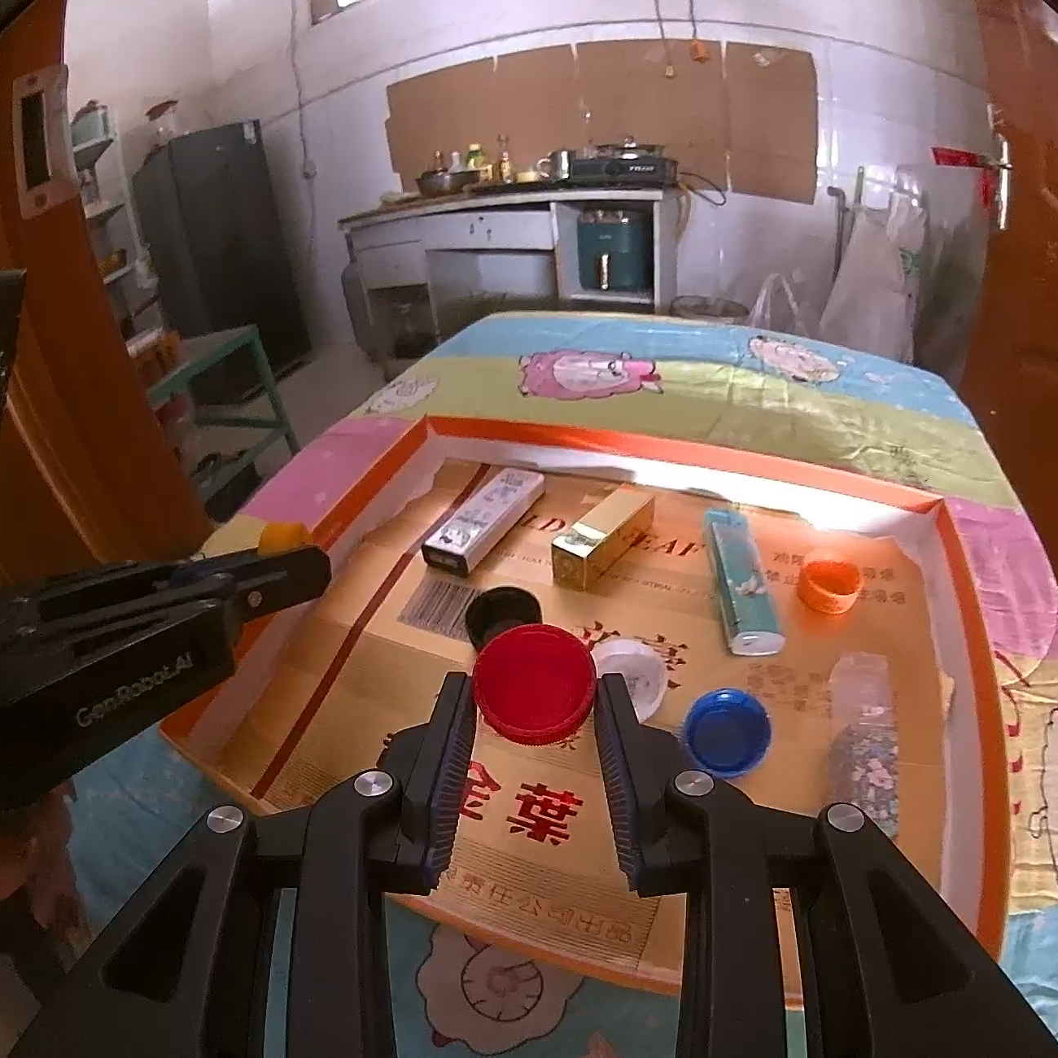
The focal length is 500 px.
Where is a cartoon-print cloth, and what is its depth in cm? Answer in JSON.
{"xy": [735, 387], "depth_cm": 35.6}
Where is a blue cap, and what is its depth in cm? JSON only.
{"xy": [726, 732], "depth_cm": 15.5}
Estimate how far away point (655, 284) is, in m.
1.400
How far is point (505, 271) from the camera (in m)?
1.756
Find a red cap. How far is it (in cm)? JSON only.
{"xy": [536, 677], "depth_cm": 12.4}
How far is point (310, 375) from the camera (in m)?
2.271
